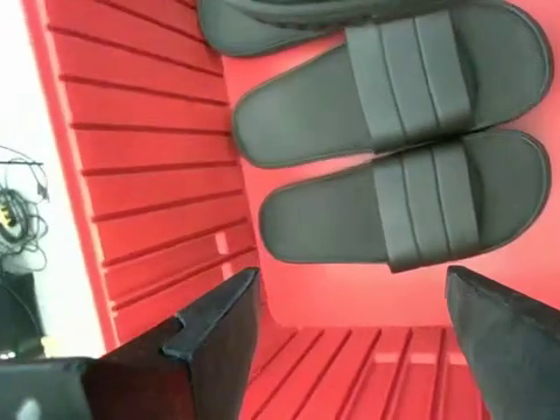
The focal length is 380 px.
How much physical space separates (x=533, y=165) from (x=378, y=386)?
20.7cm

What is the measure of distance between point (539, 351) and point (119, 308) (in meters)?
0.27

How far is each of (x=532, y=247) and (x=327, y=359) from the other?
199 millimetres

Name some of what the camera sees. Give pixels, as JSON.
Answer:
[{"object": "floor", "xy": [64, 286]}]

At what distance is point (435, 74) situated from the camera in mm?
274

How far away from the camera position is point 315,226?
369mm

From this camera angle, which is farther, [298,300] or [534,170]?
[298,300]

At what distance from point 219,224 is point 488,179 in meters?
0.25

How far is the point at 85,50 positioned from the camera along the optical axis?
0.914 ft

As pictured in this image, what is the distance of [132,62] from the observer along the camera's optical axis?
1.027ft

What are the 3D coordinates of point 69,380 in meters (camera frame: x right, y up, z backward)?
(-0.020, -0.016, -0.038)

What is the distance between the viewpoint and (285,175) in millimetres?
399

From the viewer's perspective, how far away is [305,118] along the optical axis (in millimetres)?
361

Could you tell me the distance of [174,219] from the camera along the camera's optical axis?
1.079ft

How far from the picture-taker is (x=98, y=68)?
28.6 cm

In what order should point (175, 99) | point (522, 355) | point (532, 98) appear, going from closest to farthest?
point (522, 355) < point (532, 98) < point (175, 99)

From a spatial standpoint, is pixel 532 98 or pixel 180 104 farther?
pixel 180 104

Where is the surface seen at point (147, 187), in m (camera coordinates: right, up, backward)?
(-0.103, 0.018, -0.310)
